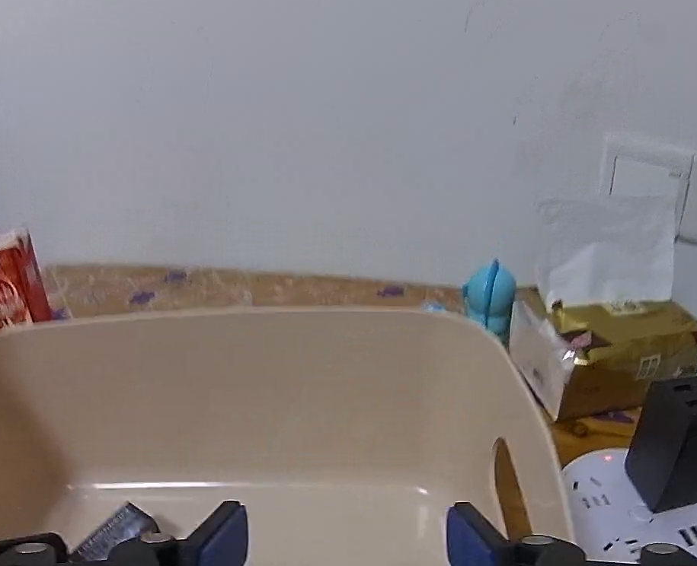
How much distance separates the camera from the black charger near (681,442)? Measure in cm.
24.0 centimeters.

How much distance separates the camera from the small blue figurine near (487,298)? Measure in cm.
46.8 centimeters.

How much distance separates the camera from the plain white wall near (362,77)? Measure in cm.
52.8 centimeters.

How much distance separates the camera from the spot at (370,555)? Measure in cm.
27.9 centimeters.

How much distance separates the camera from the white round power strip near (648,516)? Measure in cm.
26.0 centimeters.

How much distance separates the camera from the spot at (334,339)? Measure in cm.
31.0 centimeters.

quick q: the gold tissue pack near (620,352) under 20 centimeters from the cam?
No.

